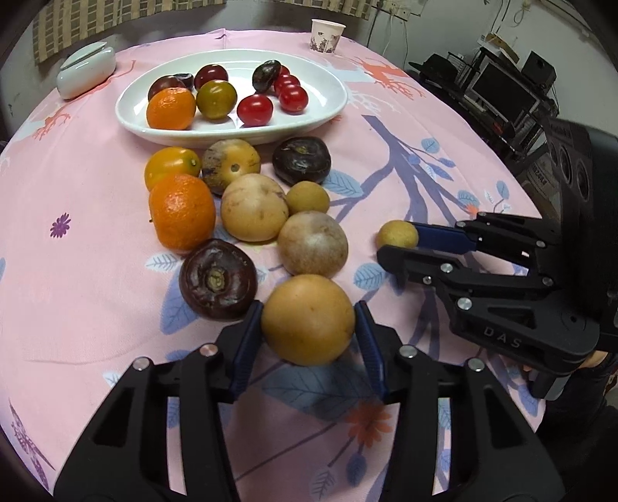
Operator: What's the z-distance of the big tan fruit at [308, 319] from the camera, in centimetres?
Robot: I'd estimate 9.7 centimetres.
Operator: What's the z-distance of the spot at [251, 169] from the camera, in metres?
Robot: Estimated at 0.149 metres.
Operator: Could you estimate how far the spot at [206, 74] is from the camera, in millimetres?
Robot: About 188 millimetres.
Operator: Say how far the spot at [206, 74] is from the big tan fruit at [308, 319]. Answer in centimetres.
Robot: Looks like 25.8 centimetres.
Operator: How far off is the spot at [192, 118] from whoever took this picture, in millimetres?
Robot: Approximately 167 millimetres.
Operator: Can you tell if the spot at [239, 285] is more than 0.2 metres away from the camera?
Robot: Nope.
